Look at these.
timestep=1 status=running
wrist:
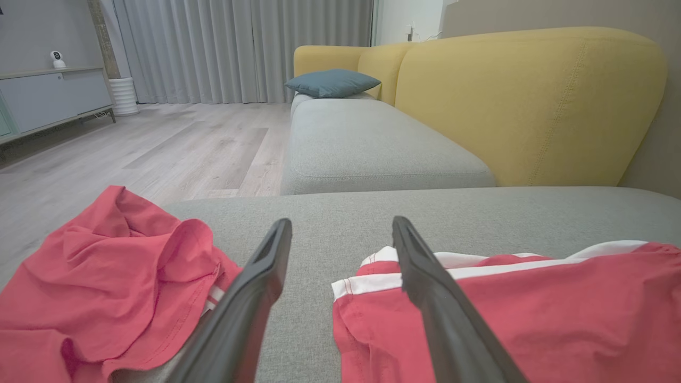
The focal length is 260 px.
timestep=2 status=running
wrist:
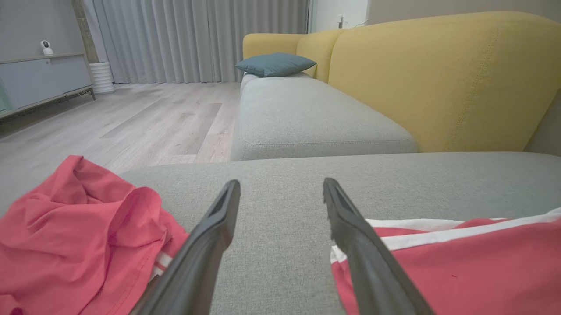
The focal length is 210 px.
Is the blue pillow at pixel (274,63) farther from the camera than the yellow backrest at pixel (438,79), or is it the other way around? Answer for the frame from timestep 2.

The blue pillow.

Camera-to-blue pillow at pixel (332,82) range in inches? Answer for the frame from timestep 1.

Looks like 62.9 inches.

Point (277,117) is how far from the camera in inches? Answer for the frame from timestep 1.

Close to 106.2 inches.

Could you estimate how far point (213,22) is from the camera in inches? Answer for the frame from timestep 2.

Roughly 120.2 inches from the viewpoint.

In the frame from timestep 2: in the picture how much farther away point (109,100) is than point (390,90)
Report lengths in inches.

It's 59.6 inches farther away.

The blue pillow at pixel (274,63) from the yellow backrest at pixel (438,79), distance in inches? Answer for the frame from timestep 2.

Roughly 47.1 inches.

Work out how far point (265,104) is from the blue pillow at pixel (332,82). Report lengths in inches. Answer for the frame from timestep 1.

It comes to 81.2 inches.

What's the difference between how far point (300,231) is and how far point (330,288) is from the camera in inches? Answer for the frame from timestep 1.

Roughly 3.4 inches.

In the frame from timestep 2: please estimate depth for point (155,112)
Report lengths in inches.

About 76.2 inches.

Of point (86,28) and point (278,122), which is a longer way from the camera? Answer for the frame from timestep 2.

Point (86,28) is the more distant one.

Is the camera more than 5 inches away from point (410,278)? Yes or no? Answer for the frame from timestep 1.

No

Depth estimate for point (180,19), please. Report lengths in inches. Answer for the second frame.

Its depth is about 116.9 inches.

